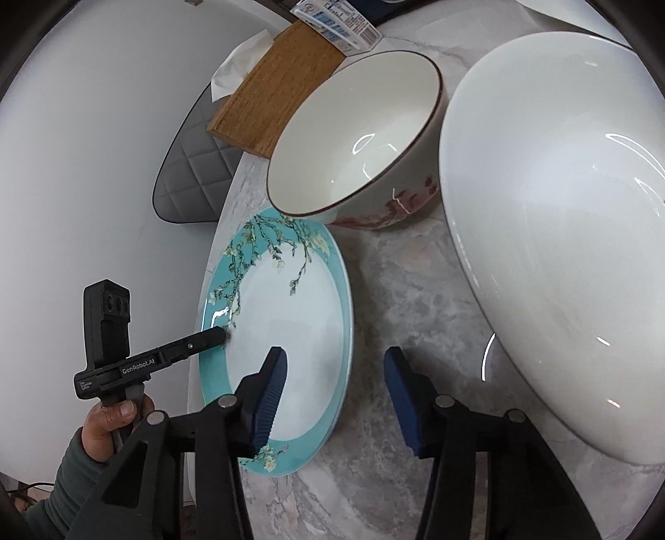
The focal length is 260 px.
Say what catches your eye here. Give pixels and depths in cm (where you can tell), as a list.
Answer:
- large plain white bowl (552,233)
- wooden box (274,87): 25.2 cm

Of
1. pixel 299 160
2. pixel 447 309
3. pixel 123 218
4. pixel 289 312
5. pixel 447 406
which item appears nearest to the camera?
pixel 447 406

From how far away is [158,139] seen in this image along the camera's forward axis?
1.950ft

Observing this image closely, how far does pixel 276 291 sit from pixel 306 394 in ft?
0.308

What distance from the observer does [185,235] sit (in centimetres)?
73.0

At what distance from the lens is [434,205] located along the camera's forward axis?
0.136 meters

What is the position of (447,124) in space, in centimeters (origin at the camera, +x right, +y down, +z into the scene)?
(4.4, -6.3, 7.6)

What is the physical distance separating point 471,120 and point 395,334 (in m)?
0.117

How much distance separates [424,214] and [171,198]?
0.705m

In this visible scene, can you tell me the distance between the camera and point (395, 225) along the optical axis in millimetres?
153

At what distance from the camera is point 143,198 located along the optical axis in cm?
60.3

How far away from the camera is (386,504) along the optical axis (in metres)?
0.112

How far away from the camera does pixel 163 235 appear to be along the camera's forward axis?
673 mm

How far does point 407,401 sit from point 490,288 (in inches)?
1.85

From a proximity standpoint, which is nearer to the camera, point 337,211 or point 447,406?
point 447,406

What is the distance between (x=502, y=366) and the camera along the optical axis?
9.6 centimetres

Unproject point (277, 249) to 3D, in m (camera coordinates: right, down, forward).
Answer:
(-0.050, -0.036, 0.224)

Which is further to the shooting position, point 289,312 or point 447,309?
point 289,312
